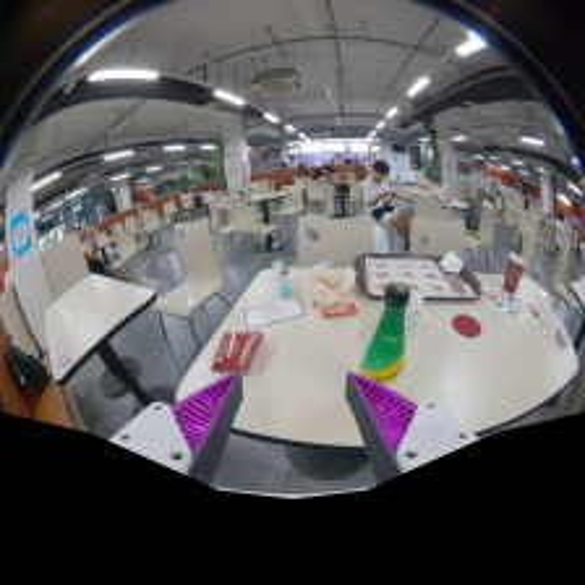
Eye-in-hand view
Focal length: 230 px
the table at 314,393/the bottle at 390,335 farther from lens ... table
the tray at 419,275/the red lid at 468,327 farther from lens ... tray
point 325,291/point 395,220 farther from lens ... point 395,220
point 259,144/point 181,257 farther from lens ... point 259,144
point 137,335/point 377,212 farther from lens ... point 377,212
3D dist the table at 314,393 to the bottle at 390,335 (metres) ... 0.17
